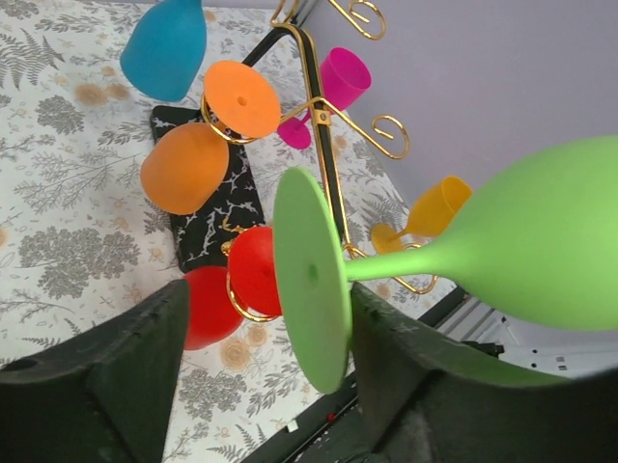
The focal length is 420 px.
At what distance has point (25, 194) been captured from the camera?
456 mm

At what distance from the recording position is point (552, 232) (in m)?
0.143

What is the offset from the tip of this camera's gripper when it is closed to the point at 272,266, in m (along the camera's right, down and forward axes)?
(-0.014, 0.008, 0.189)

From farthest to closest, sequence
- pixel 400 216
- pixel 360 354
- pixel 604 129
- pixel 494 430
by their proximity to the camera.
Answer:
pixel 400 216 > pixel 604 129 > pixel 360 354 > pixel 494 430

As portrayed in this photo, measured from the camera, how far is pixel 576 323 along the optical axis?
0.152 m

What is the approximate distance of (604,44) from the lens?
65.3 cm

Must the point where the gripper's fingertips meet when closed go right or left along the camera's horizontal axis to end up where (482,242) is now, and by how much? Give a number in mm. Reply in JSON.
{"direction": "right", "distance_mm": 76}

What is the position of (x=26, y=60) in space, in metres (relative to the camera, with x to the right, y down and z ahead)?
(-0.383, -0.233, 0.528)

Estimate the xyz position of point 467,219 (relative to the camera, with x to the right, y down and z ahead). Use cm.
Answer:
(5.7, -0.4, 15.6)

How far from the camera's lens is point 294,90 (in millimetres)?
824

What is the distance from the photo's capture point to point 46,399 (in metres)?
0.052

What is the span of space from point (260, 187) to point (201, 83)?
0.211m

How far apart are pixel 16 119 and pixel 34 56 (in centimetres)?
11.3

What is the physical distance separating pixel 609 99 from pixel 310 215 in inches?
28.65

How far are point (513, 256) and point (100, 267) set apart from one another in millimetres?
452

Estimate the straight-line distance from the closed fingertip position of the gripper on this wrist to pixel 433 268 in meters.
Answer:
0.060

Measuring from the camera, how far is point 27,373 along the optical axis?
62mm

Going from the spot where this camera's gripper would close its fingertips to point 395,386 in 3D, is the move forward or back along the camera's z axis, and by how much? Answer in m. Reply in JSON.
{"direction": "back", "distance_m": 0.059}

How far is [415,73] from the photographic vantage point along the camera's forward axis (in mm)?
848

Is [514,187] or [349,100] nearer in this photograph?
[514,187]

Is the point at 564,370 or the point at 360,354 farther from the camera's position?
the point at 564,370

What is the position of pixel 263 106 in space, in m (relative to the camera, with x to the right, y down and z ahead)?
(-0.041, -0.110, 0.365)

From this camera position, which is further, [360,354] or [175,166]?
[175,166]

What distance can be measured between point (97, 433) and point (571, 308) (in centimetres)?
14.9

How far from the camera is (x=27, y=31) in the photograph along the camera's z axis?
54.6 cm

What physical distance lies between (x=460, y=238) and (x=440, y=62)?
75.6 centimetres

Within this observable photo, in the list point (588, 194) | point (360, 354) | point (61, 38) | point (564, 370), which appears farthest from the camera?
point (61, 38)
